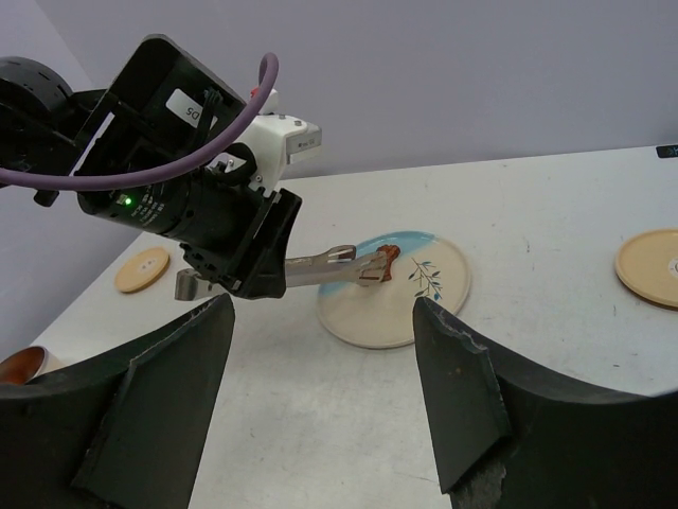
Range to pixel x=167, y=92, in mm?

247

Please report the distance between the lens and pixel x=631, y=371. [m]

0.381

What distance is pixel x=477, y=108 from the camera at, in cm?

67.4

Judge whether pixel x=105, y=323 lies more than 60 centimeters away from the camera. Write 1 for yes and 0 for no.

1

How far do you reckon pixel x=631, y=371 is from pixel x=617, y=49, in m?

0.437

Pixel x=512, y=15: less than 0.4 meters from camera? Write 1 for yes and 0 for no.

0

